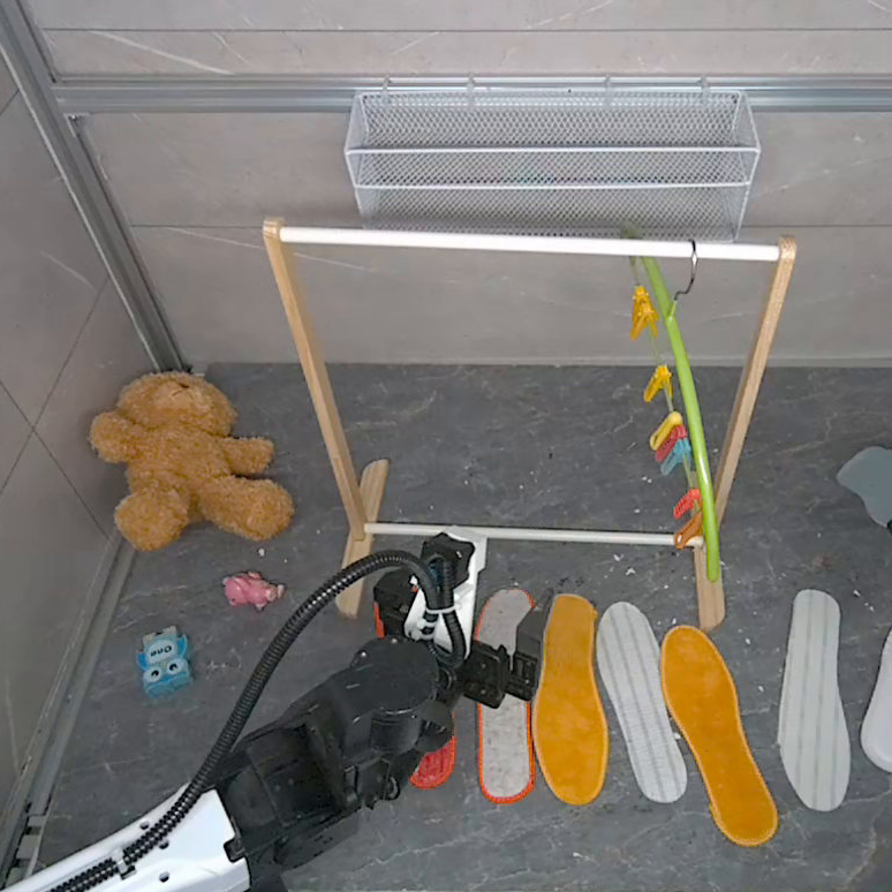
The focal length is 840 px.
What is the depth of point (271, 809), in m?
0.520
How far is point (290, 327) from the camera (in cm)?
76.6
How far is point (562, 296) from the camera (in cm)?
116.2
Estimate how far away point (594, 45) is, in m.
0.914
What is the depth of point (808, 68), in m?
0.934
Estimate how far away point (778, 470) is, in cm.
111.8
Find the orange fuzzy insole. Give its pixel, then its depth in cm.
(702, 692), 91.4 cm
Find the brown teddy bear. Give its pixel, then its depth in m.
(176, 441), 1.041 m
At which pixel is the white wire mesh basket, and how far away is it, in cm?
(702, 146), 93.9 cm
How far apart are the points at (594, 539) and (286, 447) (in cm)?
43.5
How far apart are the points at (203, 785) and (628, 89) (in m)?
0.776
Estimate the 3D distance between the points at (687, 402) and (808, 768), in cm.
42.3
